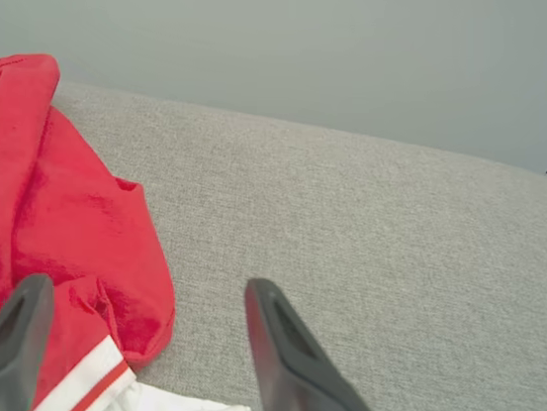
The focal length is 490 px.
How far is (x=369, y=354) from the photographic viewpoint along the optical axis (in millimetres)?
229

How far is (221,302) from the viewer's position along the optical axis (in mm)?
223

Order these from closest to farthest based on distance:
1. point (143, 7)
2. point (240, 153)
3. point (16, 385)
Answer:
point (16, 385)
point (240, 153)
point (143, 7)

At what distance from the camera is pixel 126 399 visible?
0.531ft

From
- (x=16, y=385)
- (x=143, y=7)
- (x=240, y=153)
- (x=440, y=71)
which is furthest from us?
(x=440, y=71)

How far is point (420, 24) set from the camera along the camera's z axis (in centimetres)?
59.7

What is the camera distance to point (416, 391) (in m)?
0.22

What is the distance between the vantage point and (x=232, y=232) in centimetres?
26.8

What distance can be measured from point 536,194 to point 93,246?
36.4cm

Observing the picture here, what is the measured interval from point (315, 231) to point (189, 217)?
0.07 meters

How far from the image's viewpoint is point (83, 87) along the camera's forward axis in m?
0.39

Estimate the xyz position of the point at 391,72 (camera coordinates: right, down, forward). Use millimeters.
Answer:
(127, -150, 627)

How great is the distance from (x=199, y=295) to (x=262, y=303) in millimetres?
128

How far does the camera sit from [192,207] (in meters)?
0.28

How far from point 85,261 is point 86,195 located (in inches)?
1.56

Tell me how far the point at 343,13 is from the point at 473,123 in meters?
0.21

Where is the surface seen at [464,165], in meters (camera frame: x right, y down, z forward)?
(0.148, -0.030, 0.454)

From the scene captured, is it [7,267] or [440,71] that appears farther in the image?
[440,71]

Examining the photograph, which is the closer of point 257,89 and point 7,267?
point 7,267

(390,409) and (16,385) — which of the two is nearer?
(16,385)

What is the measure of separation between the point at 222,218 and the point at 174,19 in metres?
0.39

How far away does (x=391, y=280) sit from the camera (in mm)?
276

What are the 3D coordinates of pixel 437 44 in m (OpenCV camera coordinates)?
(0.170, -0.173, 0.610)
